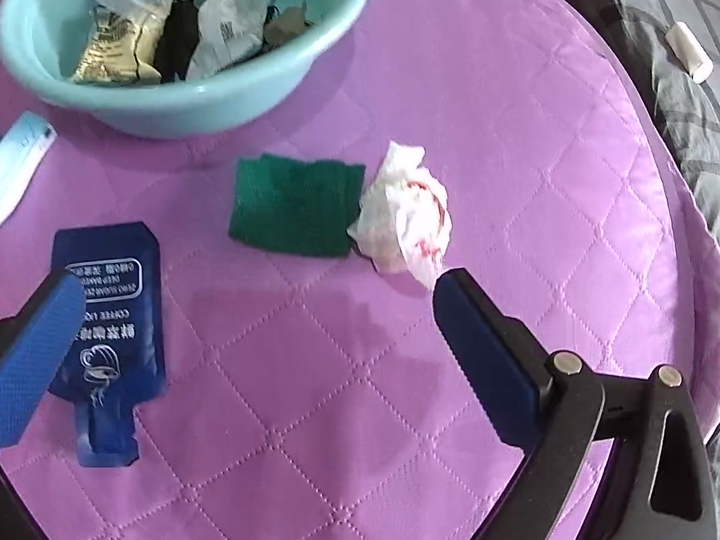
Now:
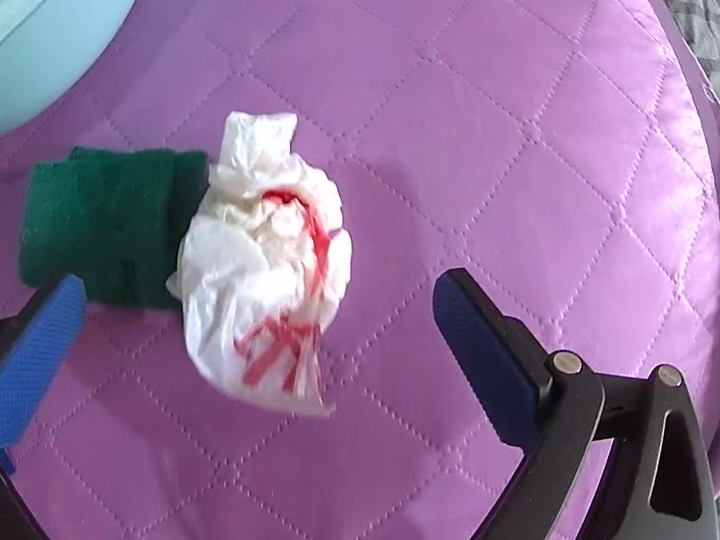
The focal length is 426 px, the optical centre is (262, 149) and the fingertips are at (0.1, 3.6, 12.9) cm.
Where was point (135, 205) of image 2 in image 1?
[320, 191]
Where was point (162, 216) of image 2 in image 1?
[342, 197]
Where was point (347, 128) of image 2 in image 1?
[441, 166]
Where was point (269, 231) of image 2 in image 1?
[417, 200]
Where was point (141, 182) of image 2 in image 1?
[323, 178]
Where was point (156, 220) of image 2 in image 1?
[337, 200]
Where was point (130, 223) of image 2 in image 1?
[314, 202]
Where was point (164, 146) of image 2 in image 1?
[337, 159]
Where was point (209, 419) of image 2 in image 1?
[352, 332]
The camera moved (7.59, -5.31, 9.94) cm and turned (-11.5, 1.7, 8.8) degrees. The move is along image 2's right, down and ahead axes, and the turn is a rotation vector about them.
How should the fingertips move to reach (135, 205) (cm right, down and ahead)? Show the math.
Same point in image 1: (320, 191)
Lens distortion: small
Corrected for the turn = (320, 191) rotated by (11.5, -1.7, -8.8) degrees = (306, 97)
Shift in x = 306 - 135 = 171 px
Pixels from centre = 306 - 262 = 44 px
Depth = (focal length * move right - pixels from centre * move ahead) / shift = (426 * 7.59 - 44 * 9.94) / 171 = (3233.34 - 437.36) / 171 = 2795.98 / 171 = 16.4 cm
Right of the camera ~ -5.1 cm
Down from the camera ~ 2.2 cm
Offset = (right, down, depth) - fingertips = (-5.1, 2.2, 16.4) - (0.1, 3.6, 12.9) = (-5.2, -1.4, 3.5) cm
Between the fingers? no
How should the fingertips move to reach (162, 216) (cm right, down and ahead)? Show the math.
Same point in image 1: (342, 197)
Lens distortion: small
Corrected for the turn = (342, 197) rotated by (11.5, -1.7, -8.8) degrees = (329, 100)
Shift in x = 329 - 162 = 167 px
Pixels from centre = 329 - 262 = 67 px
Depth = (focal length * move right - pixels from centre * move ahead) / shift = (426 * 7.59 - 67 * 9.94) / 167 = (3233.34 - 665.98) / 167 = 2567.36 / 167 = 15.4 cm
Right of the camera = (x - centre x) * depth / focal length = (162 - 262) * 15.4 / 426 = -3.6 cm
Down from the camera = (y - centre y) * depth / focal length = (216 - 149) * 15.4 / 426 = 2.4 cm
Offset = (right, down, depth) - fingertips = (-3.6, 2.4, 15.4) - (0.1, 3.6, 12.9) = (-3.7, -1.2, 2.5) cm
Between the fingers? no
